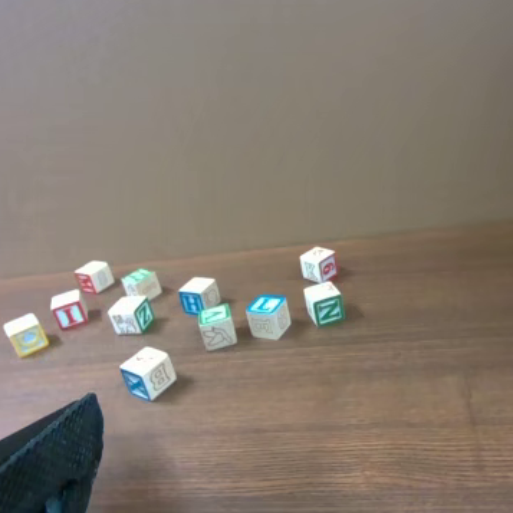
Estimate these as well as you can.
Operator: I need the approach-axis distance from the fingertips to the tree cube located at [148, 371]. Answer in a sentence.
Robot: The forward offset of the tree cube located at [148, 371] from the gripper's fingertips along the gripper's pointing direction is 23.5 cm.
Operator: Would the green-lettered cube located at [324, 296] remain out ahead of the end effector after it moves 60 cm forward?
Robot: No
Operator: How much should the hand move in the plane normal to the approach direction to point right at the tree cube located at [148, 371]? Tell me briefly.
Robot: The gripper should go 14.9 cm left and 17.7 cm down.
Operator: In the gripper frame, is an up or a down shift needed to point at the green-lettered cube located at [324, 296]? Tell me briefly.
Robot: Move down.
